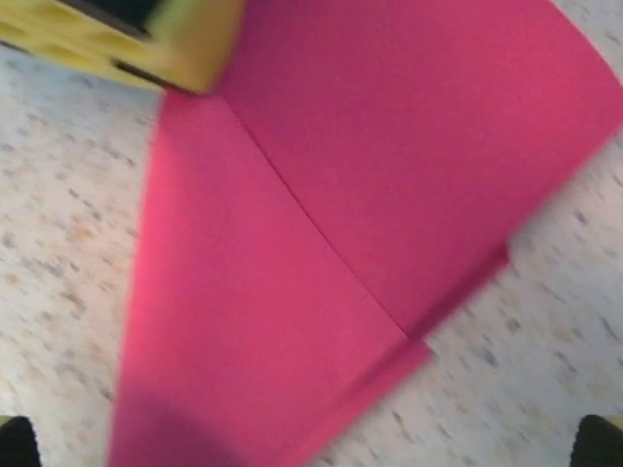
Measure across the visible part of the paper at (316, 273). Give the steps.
Real span ≈ 8.6 cm
Edges: (156, 139), (421, 361)
Span in the image = sqrt((421 - 156)^2 + (361 - 139)^2) = 346 px
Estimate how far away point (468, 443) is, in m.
0.144
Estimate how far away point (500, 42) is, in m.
0.171
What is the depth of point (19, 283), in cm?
15.5
